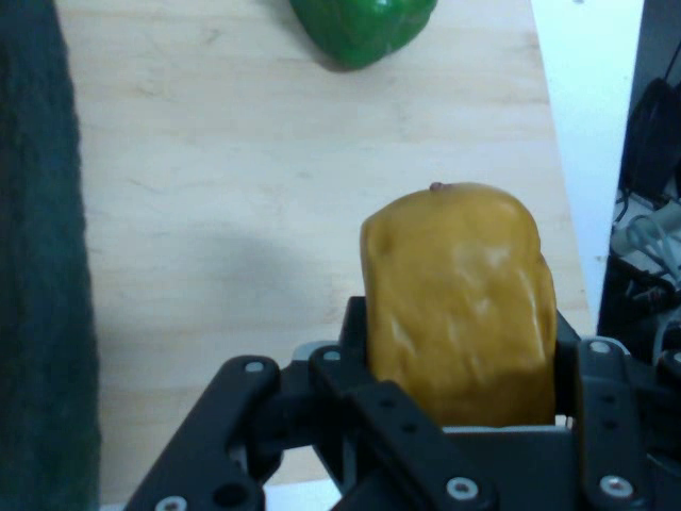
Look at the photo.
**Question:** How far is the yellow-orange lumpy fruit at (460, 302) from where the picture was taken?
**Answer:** 154 millimeters

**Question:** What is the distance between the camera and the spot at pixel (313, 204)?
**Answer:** 328 millimeters

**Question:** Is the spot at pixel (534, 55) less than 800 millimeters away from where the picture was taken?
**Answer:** yes

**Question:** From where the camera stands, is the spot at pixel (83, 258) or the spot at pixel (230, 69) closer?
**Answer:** the spot at pixel (83, 258)

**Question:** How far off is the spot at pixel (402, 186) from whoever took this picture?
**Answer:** 342 millimeters

